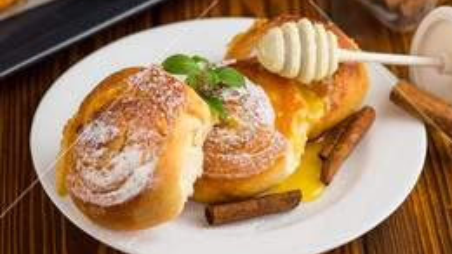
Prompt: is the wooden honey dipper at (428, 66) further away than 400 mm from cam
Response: Yes.

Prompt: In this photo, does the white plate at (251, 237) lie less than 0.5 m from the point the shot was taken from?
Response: No.

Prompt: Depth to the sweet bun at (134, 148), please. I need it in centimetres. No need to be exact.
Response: About 84 cm.

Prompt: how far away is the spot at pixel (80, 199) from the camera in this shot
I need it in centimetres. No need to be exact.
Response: It's about 84 cm away.

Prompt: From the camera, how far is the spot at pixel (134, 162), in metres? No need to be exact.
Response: I'd estimate 0.84 m.

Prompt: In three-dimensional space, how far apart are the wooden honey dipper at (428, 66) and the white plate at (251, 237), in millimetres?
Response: 180 mm or so.

